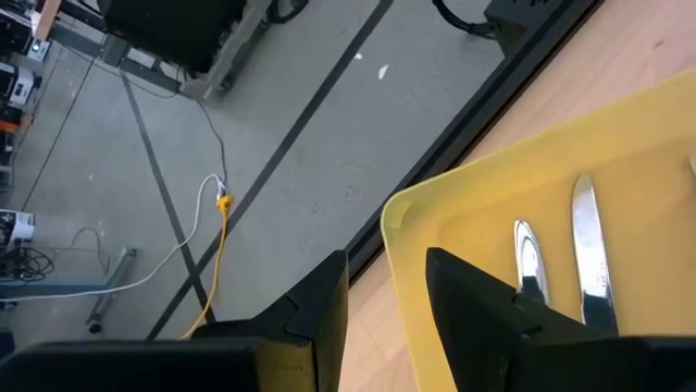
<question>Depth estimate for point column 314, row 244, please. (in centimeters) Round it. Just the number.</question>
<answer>148</answer>
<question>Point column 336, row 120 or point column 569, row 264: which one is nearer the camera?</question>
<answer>point column 569, row 264</answer>
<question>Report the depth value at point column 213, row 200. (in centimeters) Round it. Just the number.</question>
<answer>200</answer>
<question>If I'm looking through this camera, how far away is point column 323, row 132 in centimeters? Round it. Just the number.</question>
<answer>158</answer>
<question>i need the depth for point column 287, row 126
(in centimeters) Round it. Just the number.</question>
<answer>174</answer>
